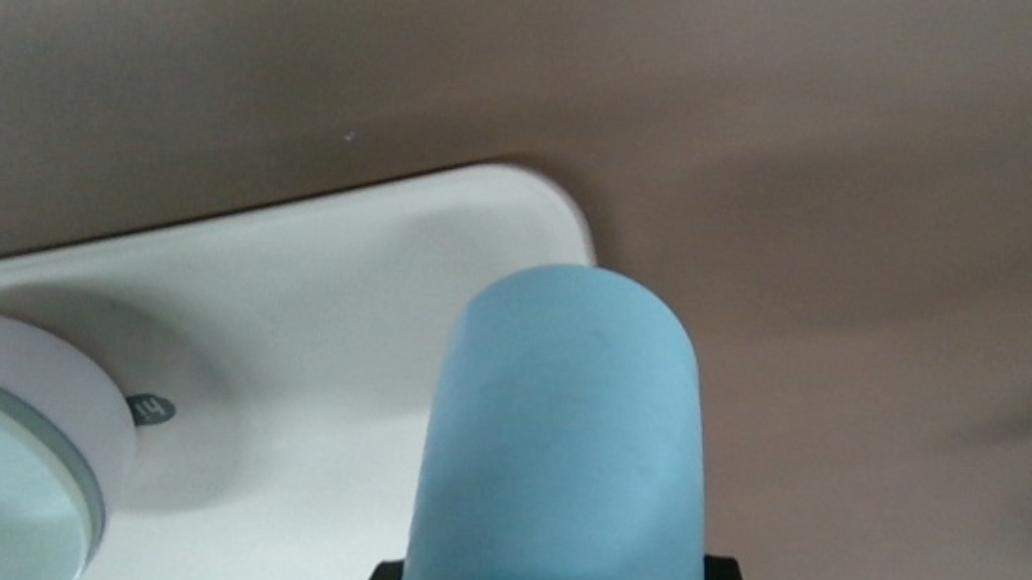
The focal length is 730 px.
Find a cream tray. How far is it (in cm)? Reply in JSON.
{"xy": [315, 385], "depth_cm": 30.8}
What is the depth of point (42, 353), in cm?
27.5
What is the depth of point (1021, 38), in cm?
25.3
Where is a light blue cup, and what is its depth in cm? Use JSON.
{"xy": [552, 494], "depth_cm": 13.6}
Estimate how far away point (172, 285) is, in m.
0.283
